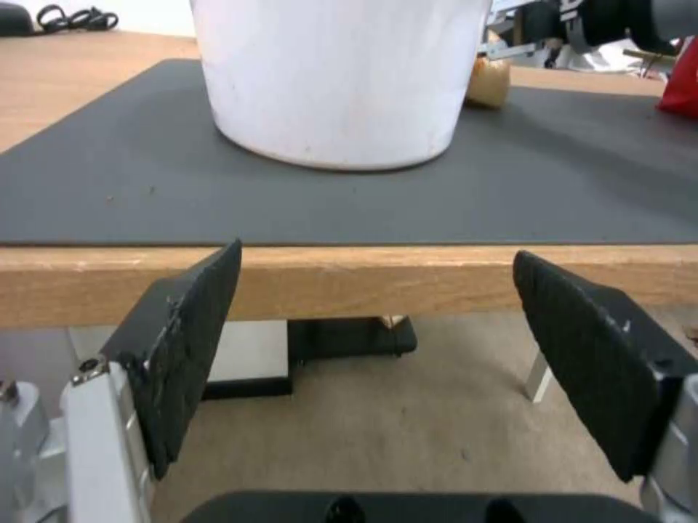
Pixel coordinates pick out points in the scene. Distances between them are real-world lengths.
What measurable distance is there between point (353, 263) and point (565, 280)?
0.09 metres

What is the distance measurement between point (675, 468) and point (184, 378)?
11.0cm

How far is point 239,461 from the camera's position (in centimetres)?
98.7

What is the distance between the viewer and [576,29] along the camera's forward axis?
0.32 m

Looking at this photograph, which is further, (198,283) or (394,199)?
(394,199)

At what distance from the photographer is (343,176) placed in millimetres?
231

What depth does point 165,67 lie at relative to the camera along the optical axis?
419 mm

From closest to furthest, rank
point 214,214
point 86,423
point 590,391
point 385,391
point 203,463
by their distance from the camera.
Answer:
point 86,423 < point 590,391 < point 214,214 < point 203,463 < point 385,391

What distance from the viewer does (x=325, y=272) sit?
17.2 centimetres

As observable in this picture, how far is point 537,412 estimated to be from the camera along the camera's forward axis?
1.17 meters

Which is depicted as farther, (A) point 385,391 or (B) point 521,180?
(A) point 385,391

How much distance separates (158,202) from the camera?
189mm

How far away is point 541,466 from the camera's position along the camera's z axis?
1.04 meters

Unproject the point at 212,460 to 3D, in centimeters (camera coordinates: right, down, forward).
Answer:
(-37.2, 41.2, 98.6)

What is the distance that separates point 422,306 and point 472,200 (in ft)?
0.23

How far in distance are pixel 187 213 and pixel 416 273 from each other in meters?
0.12

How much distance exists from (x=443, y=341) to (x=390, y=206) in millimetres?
1255

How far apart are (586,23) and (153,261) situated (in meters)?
0.38

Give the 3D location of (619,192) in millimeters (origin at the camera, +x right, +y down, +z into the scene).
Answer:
(199, -39, 254)

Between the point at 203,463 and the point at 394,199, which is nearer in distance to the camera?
the point at 394,199

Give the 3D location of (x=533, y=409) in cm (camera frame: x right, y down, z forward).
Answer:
(63.0, 36.7, 118.0)

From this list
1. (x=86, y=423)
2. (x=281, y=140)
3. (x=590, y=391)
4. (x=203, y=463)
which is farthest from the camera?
(x=203, y=463)

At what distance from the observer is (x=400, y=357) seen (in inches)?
51.17
